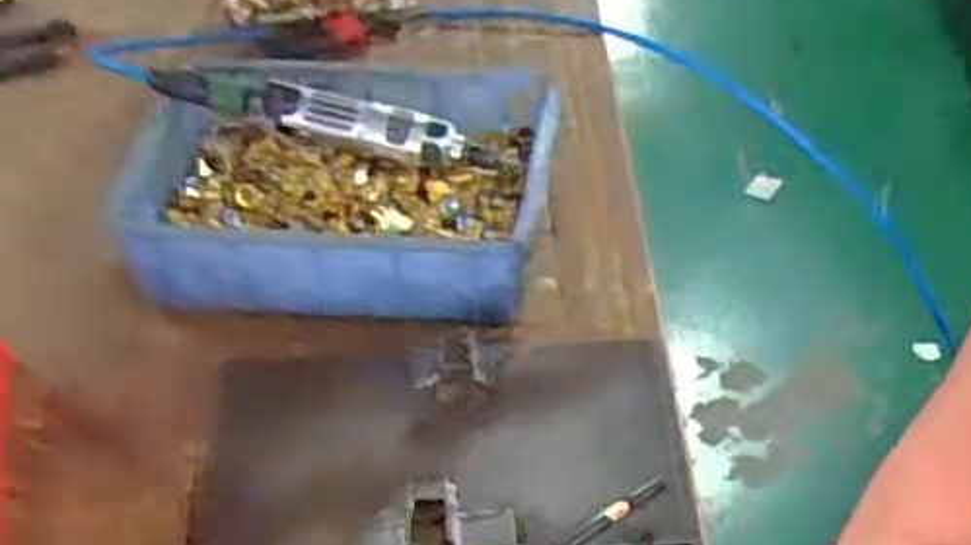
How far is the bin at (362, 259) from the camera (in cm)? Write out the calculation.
Edges: (117, 180), (545, 203)
Actual span ~ 32.2 cm
Span in pixels = sqrt((545 - 117)**2 + (203 - 180)**2) = 429 px
Focal length ~ 1130 px
Distance from the camera = focal length * actual span / span in pixels = 1130 * 32.2 / 429 = 84.8 cm
